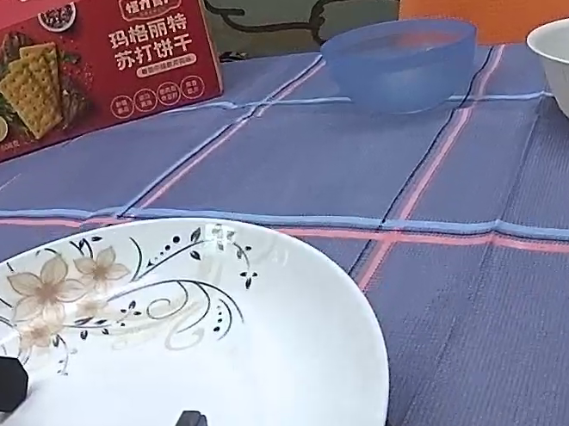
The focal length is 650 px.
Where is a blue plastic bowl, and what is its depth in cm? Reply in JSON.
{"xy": [410, 66], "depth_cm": 35.3}
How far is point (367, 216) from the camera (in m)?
0.289
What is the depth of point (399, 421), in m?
0.184
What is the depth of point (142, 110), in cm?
49.9
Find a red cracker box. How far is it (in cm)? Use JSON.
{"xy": [84, 34], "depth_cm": 46.1}
